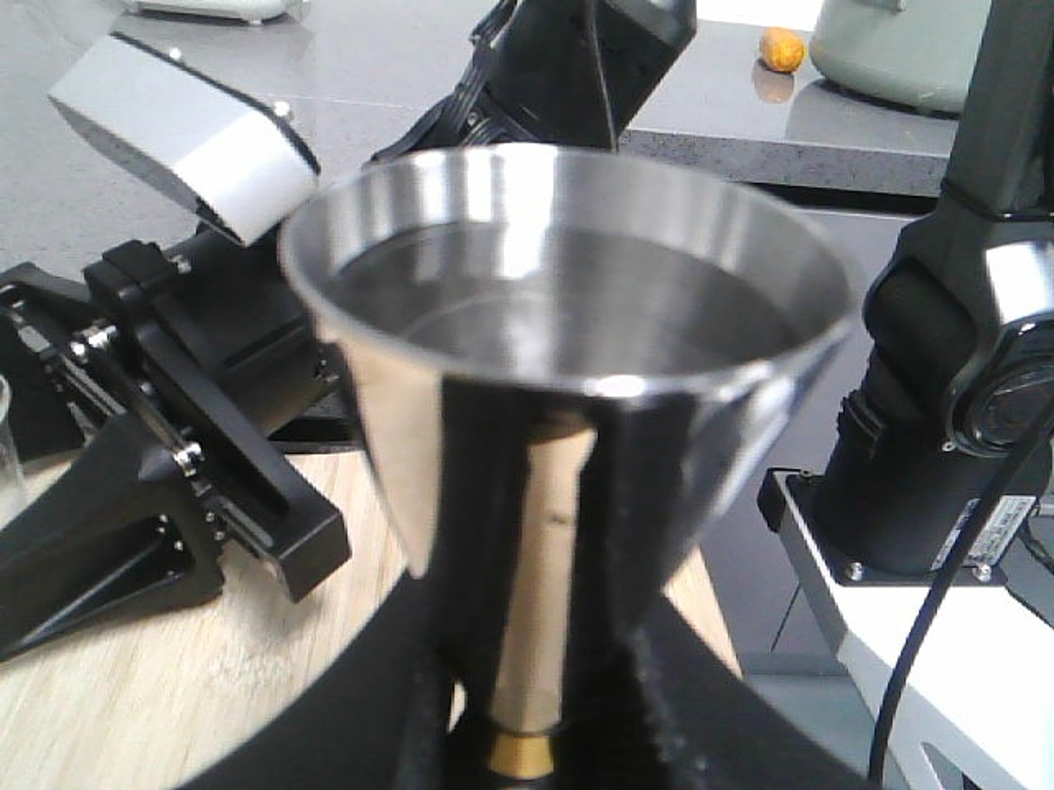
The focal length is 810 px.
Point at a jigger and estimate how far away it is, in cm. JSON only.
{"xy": [580, 336], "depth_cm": 9.8}
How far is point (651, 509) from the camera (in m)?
0.06
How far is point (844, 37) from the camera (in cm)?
89.0
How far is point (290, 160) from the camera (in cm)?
19.7
